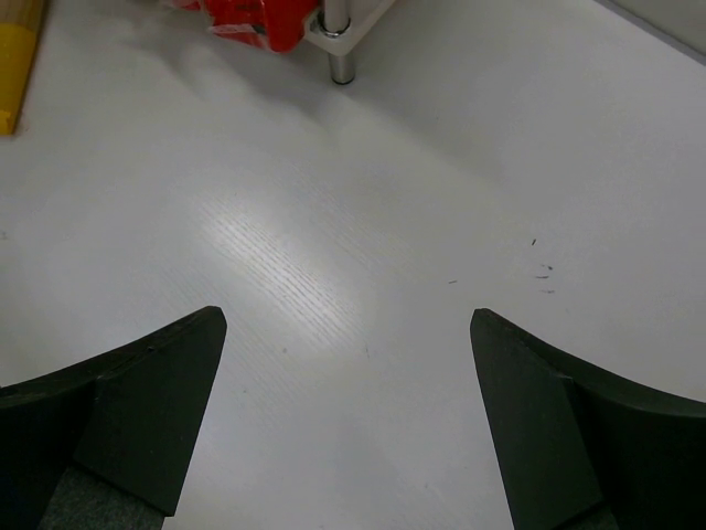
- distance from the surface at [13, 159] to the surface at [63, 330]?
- Approx. 201 mm.
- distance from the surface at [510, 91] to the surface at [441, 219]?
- Approx. 163 mm.
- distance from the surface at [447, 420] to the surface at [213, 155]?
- Approx. 336 mm.
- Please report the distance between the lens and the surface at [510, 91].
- Approx. 448 mm.
